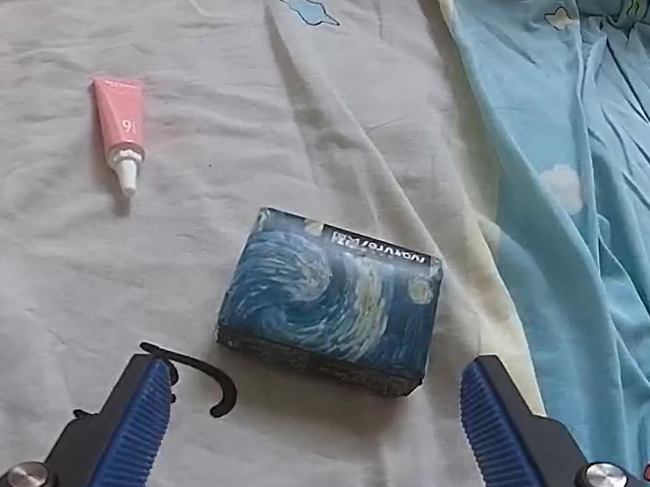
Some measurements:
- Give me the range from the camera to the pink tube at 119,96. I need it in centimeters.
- 22.5 cm
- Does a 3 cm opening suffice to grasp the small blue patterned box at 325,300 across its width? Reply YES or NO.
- NO
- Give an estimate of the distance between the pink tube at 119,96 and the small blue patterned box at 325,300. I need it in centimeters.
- 13.1 cm
